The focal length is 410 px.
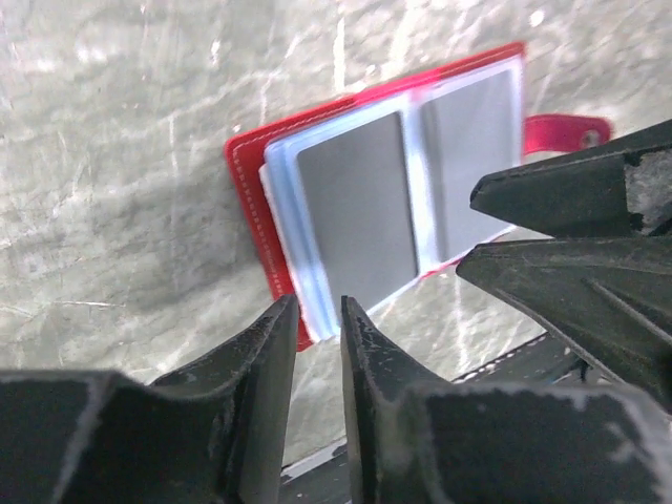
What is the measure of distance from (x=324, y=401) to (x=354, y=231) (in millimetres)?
104

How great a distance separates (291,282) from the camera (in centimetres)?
17.5

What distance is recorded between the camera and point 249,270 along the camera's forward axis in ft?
0.562

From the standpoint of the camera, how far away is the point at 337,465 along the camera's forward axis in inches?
9.95

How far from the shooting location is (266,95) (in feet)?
0.489

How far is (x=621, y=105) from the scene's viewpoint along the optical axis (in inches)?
10.81

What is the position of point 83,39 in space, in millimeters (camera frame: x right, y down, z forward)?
(-72, -62, 116)

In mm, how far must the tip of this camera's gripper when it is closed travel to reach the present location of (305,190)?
46

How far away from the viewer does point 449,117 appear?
0.185 metres

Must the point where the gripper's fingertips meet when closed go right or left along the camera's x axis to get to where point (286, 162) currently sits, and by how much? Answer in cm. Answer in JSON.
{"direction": "left", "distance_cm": 1.9}

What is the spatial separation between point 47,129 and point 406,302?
179 mm

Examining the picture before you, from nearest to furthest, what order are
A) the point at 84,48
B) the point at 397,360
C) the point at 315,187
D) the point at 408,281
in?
the point at 397,360
the point at 84,48
the point at 315,187
the point at 408,281

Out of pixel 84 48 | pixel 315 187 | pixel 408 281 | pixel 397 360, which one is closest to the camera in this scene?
pixel 397 360

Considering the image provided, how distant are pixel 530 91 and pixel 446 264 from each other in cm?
10.5

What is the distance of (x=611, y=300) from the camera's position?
0.379 feet

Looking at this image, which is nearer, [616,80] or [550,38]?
[550,38]

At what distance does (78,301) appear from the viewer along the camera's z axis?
0.141m

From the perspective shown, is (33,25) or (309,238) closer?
(33,25)

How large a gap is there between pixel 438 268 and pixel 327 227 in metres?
0.083

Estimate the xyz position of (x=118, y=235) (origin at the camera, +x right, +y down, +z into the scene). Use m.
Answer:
(-0.074, -0.007, 0.140)

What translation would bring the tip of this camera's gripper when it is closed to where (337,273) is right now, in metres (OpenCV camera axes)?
(0.000, -0.011, 0.030)

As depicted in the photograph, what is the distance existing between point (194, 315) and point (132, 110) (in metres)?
0.068

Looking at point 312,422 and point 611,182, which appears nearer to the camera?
point 611,182

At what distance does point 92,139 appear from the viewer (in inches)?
4.97

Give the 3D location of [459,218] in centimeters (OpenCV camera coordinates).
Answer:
(6.4, -1.9, 21.3)

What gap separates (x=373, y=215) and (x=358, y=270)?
25 millimetres

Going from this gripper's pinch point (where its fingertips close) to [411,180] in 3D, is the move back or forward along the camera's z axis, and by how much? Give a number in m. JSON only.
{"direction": "forward", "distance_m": 0.037}
